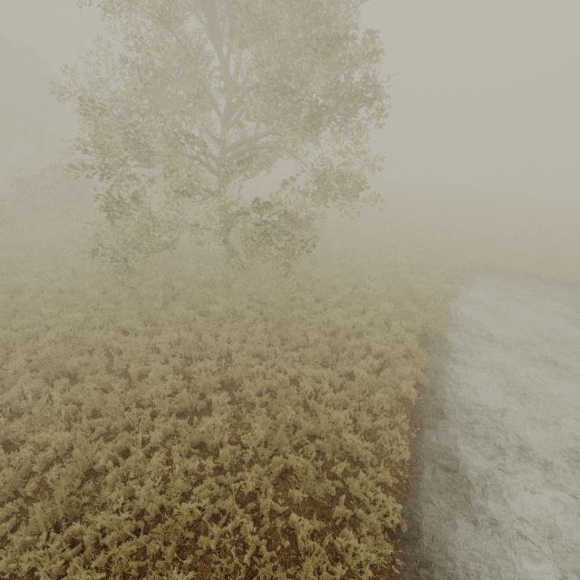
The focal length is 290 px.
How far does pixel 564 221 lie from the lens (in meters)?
28.0

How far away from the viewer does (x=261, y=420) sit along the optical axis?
6824mm

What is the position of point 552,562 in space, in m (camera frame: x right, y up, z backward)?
(4.87, -5.05, -5.38)

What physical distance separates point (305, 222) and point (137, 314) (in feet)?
26.1

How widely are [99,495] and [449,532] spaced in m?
6.77

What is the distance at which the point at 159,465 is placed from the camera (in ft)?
19.5

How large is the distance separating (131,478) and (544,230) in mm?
32400

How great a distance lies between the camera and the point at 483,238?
72.7 ft

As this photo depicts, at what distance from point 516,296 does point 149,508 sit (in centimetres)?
1714

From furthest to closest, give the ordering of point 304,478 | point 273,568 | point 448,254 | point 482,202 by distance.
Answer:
point 482,202 → point 448,254 → point 304,478 → point 273,568

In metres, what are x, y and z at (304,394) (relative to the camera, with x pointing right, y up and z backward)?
(0.41, -2.88, -7.98)

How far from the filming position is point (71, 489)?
518cm

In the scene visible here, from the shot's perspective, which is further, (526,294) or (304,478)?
(526,294)

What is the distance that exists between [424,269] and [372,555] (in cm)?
1387

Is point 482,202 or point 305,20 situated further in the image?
point 482,202

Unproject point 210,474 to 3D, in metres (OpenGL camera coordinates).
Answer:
(-1.66, -3.87, -6.09)

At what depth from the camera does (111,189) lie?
9.09m

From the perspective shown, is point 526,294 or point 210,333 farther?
point 526,294

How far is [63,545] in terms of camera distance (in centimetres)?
468

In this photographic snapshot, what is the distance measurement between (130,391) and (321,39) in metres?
11.4

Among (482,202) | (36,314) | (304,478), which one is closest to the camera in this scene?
(304,478)

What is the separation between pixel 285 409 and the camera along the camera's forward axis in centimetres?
726
